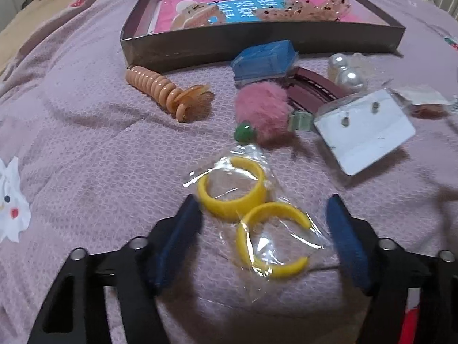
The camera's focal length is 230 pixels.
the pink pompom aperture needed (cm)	3.2
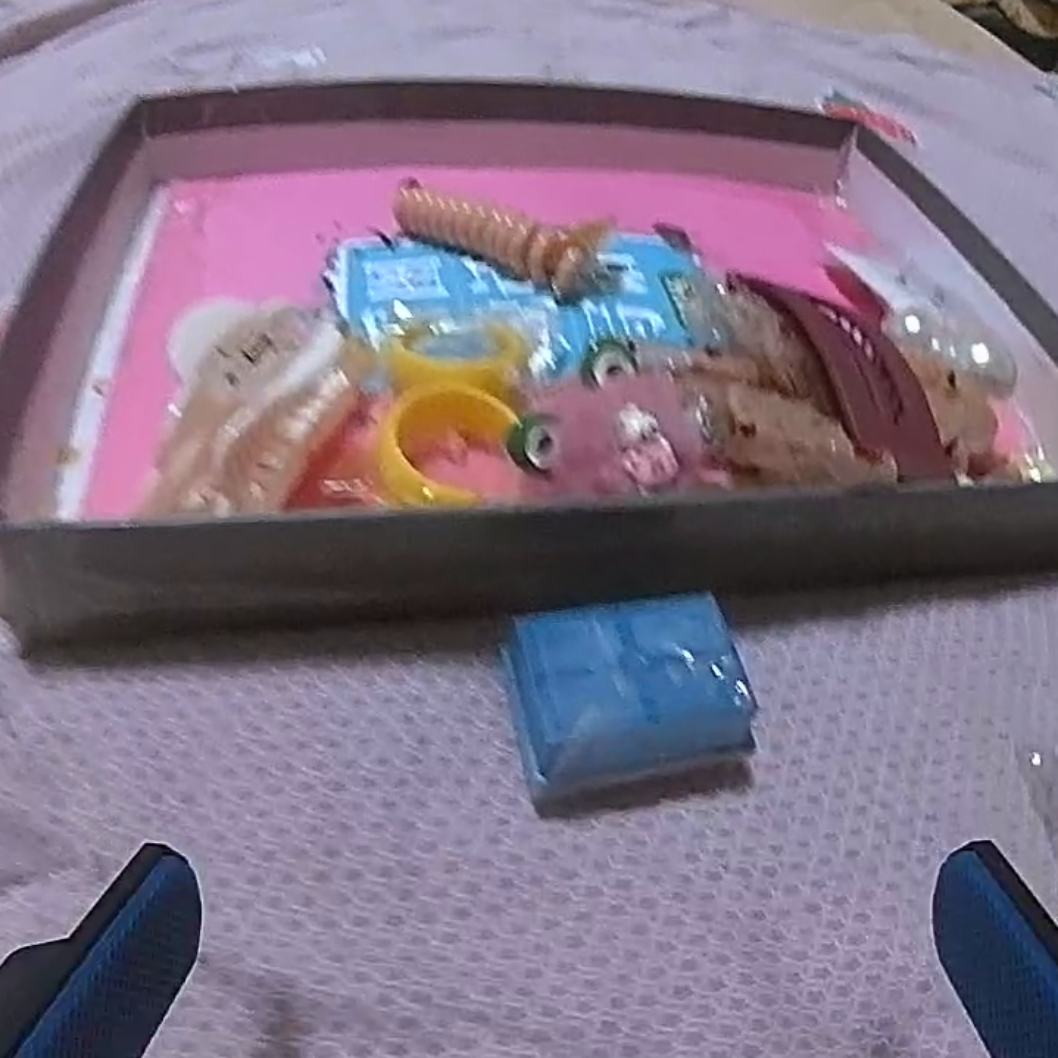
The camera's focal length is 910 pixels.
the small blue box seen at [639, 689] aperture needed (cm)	4.4
